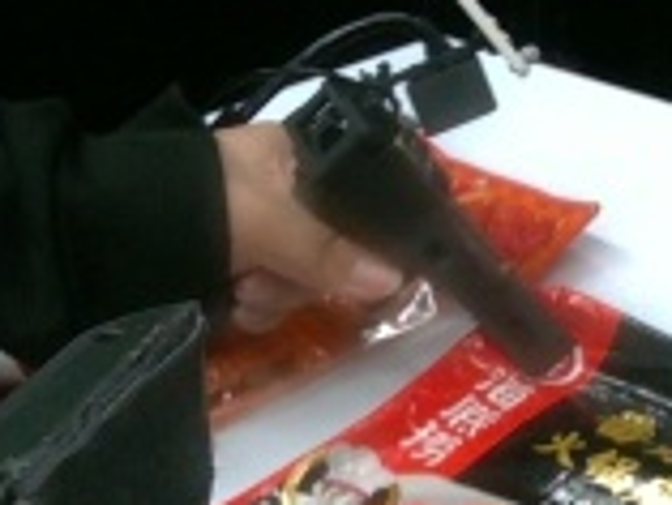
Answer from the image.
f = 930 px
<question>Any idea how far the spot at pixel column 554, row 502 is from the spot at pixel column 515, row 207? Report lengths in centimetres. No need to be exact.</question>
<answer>Approx. 23 centimetres.</answer>
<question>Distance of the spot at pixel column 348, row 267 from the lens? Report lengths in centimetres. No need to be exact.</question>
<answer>Approx. 35 centimetres.</answer>
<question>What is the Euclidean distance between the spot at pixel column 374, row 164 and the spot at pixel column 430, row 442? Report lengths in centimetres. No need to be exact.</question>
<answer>Approx. 10 centimetres.</answer>
